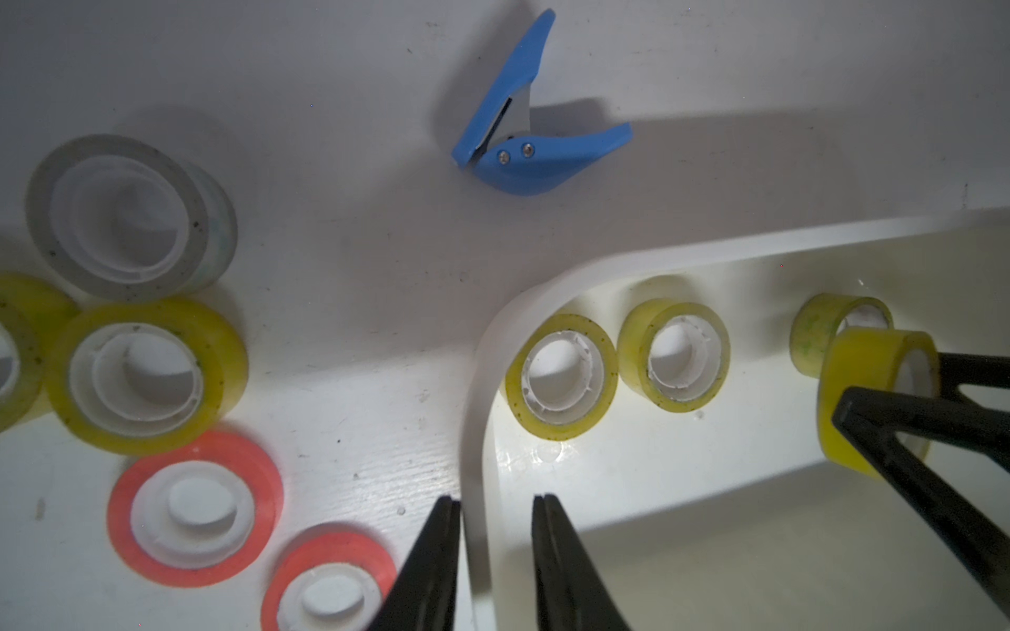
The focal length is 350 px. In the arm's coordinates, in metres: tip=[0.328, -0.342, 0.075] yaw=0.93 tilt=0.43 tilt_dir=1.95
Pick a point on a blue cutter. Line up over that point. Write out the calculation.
Blue cutter: pixel (524, 136)
Going straight down, the gripper lands at: (467, 417)
Gap right in the image ≈ 0.017 m
Gap up in the image ≈ 0.104 m
Image right, in the arm's axes = (cos(yaw), sin(yaw)) = (cos(0.93), sin(0.93)) = (0.598, 0.802)
Image up, in the arm's axes = (-sin(yaw), cos(yaw)) = (-0.802, 0.598)
Move = gap right × image right + gap up × image up = 0.017 × (0.598, 0.802) + 0.104 × (-0.802, 0.598) = (-0.073, 0.076) m
Goal = tip + move = (0.328, -0.342) + (-0.073, 0.076) = (0.255, -0.266) m
Distance to move = √((-0.073)² + 0.076²) = 0.105 m
Already lined up (within 0.02 m)? 0.105 ≥ 0.02, so no
